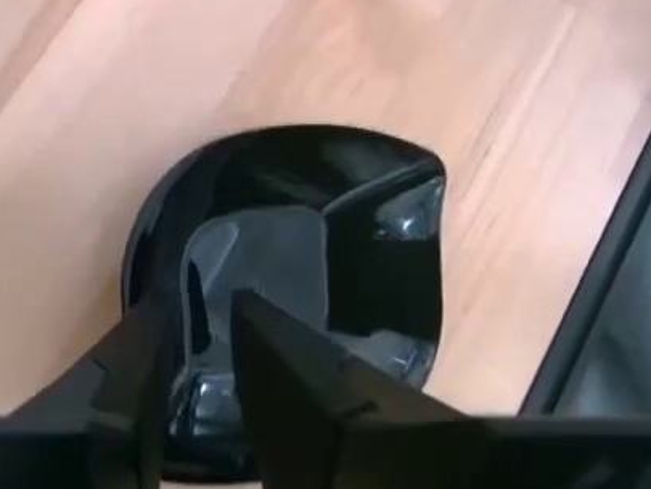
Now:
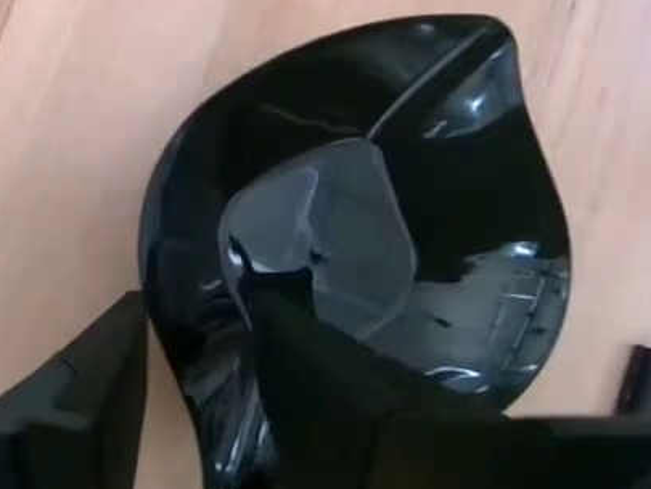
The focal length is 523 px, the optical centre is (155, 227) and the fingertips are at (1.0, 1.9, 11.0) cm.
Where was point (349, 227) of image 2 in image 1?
[283, 277]
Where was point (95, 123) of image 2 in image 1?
[110, 134]
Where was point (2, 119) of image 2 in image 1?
[36, 105]
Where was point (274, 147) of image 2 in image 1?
[252, 196]
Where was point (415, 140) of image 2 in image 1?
[354, 220]
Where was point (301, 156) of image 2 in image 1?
[267, 209]
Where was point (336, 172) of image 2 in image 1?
[292, 229]
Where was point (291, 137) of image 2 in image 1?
[265, 192]
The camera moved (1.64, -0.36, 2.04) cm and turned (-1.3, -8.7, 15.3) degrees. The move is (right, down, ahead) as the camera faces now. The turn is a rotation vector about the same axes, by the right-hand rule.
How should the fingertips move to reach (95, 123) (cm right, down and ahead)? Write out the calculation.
Match in image 1: (110, 134)
Lens distortion: small
Corrected for the turn = (110, 134) rotated by (1.3, 8.7, -15.3) degrees = (164, 127)
Shift in x = 164 - 95 = 69 px
Pixels from centre = 164 - 155 = 9 px
Depth = (focal length * move right - pixels from centre * move ahead) / shift = (523 * 1.64 - 9 * 2.04) / 69 = (857.72 - 18.36) / 69 = 839.36 / 69 = 12.2 cm
Right of the camera = (x - centre x) * depth / focal length = (95 - 155) * 12.2 / 523 = -1.4 cm
Down from the camera = (y - centre y) * depth / focal length = (123 - 227) * 12.2 / 523 = -2.4 cm
Offset = (right, down, depth) - fingertips = (-1.4, -2.4, 12.2) - (1.0, 1.9, 11.0) = (-2.4, -4.3, 1.2) cm
Between the fingers? no
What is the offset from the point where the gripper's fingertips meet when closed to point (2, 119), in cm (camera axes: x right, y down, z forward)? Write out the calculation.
Match in image 1: (36, 105)
Lens distortion: small
Corrected for the turn = (36, 105) rotated by (1.3, 8.7, -15.3) degrees = (87, 121)
Shift in x = 87 - 2 = 85 px
Pixels from centre = 87 - 155 = -68 px
Depth = (focal length * move right - pixels from centre * move ahead) / shift = (523 * 1.64 - (-68) * 2.04) / 85 = (857.72 - (-138.72)) / 85 = 996.44 / 85 = 11.7 cm
Right of the camera = (x - centre x) * depth / focal length = (2 - 155) * 11.7 / 523 = -3.4 cm
Down from the camera = (y - centre y) * depth / focal length = (119 - 227) * 11.7 / 523 = -2.4 cm
Offset = (right, down, depth) - fingertips = (-3.4, -2.4, 11.7) - (1.0, 1.9, 11.0) = (-4.4, -4.3, 0.7) cm
Between the fingers? no
